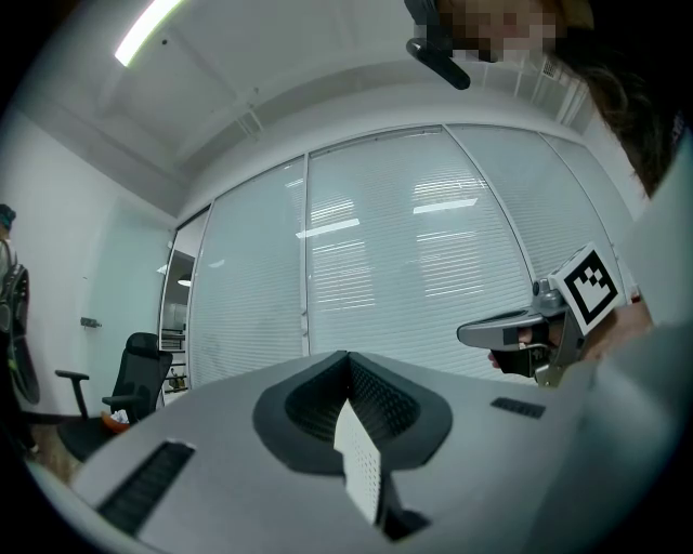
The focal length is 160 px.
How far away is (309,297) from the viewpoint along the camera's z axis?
0.772 meters

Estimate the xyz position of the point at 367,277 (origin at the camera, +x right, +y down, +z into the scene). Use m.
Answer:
(0.096, 0.015, 0.732)

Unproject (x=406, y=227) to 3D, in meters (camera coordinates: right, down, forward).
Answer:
(0.293, -0.227, 0.751)

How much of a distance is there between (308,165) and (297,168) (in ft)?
0.305

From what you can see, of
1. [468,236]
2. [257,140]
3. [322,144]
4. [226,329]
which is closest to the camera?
[468,236]

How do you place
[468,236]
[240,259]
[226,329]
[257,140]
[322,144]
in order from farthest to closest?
[257,140] > [322,144] > [240,259] > [226,329] > [468,236]

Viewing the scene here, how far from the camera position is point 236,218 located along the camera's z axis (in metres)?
1.113

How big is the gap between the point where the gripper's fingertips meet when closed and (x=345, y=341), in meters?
0.617

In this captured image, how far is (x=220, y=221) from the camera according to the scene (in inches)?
46.33

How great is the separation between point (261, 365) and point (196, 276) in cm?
98.7

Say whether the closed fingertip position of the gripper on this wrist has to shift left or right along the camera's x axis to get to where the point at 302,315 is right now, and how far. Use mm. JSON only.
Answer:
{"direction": "left", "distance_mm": 213}

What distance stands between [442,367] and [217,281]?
1.408 meters

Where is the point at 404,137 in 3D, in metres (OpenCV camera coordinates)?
(0.424, -0.998, 0.948)

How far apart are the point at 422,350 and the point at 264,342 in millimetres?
754

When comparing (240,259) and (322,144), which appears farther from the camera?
(322,144)

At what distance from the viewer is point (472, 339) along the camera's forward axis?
158 millimetres

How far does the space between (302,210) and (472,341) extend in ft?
3.266

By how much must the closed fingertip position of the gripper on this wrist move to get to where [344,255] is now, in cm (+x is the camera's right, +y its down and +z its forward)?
(-1.5, -14.3, 67.9)

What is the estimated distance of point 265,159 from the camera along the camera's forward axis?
1.254 m

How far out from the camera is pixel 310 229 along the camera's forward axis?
2.896 ft

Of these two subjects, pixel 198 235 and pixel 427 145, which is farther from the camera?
pixel 198 235

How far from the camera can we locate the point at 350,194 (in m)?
0.893

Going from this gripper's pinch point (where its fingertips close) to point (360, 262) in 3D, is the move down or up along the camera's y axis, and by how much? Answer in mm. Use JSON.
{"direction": "up", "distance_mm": 110}

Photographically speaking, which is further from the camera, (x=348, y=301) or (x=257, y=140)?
(x=257, y=140)

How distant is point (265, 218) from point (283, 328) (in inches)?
28.99

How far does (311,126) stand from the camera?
4.128ft

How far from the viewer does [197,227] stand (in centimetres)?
154.3
